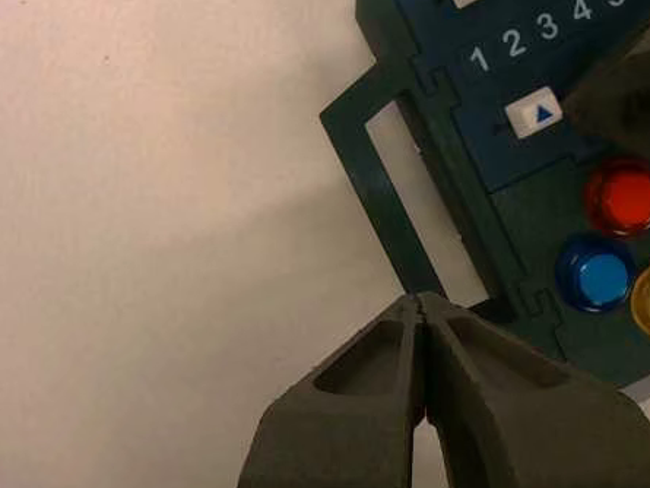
[INFO] point x=345, y=316 distance from lens (mm): 347
[INFO] depth order point x=487, y=357 vs point x=272, y=349 - farther: point x=272, y=349
[INFO] lens-to-point x=288, y=430 distance (mm): 81
[INFO] nearest pick (point x=539, y=164, point x=247, y=348): point x=539, y=164
[INFO] point x=262, y=330 depth (from camera) (mm): 350
[INFO] point x=288, y=430 → point x=487, y=357 length (mm): 36
[INFO] line length point x=262, y=330 to point x=345, y=316 (mm): 46
